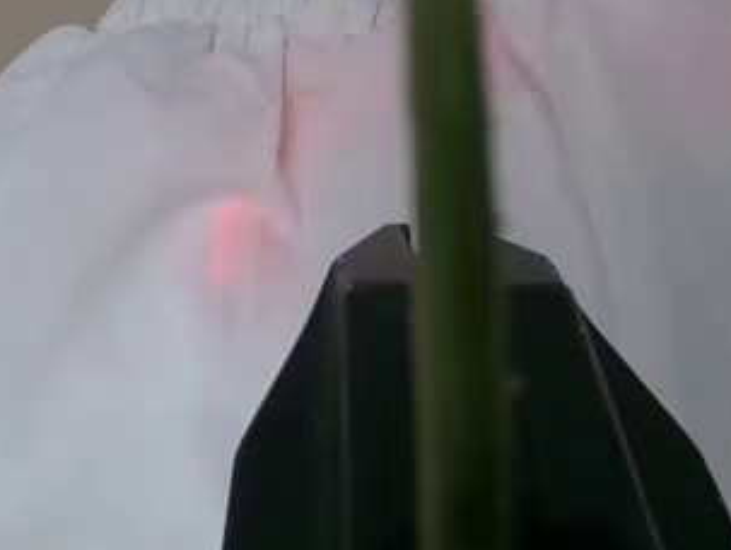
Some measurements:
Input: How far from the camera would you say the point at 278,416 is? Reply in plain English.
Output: Measured from the camera, the point at 278,416 is 0.073 m away.
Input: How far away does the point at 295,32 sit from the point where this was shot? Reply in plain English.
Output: The z-distance from the camera to the point at 295,32 is 0.230 m.
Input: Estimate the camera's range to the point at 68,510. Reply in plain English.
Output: Along the camera's viewing axis, the point at 68,510 is 0.210 m out.
